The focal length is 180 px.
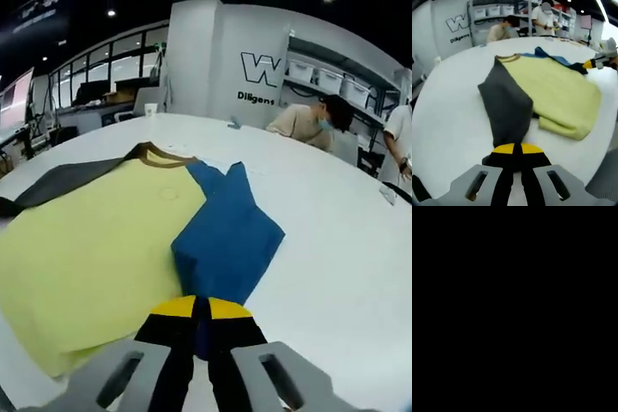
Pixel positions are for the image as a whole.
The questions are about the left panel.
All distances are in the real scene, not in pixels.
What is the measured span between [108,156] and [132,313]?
14.27 inches

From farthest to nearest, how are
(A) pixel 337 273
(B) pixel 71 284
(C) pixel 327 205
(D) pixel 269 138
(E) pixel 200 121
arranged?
(E) pixel 200 121, (D) pixel 269 138, (C) pixel 327 205, (A) pixel 337 273, (B) pixel 71 284

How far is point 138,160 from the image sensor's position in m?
0.299

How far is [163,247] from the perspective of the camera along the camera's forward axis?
16.5cm

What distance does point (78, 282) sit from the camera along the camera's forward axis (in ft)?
0.396

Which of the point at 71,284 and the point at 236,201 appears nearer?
the point at 71,284

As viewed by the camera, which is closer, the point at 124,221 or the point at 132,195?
the point at 124,221

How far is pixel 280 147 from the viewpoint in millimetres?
451

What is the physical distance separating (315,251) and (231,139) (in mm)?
377

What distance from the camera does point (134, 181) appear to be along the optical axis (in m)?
0.247

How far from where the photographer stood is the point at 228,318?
7.8cm

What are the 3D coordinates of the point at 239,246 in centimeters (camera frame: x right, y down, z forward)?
(3.2, 3.7, 16.6)

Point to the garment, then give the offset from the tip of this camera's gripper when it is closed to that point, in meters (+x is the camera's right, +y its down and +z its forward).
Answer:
[96,249], offset (-0.111, -0.020, 0.026)

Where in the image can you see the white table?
(358, 257)

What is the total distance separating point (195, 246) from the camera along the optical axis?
6.22 inches

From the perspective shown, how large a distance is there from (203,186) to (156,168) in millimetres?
88

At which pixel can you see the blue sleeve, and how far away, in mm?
(226, 236), 172 mm

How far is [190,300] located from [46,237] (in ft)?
0.606

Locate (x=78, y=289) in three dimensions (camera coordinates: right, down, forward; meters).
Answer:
(-0.110, 0.072, 0.116)

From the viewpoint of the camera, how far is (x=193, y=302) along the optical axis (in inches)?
3.68
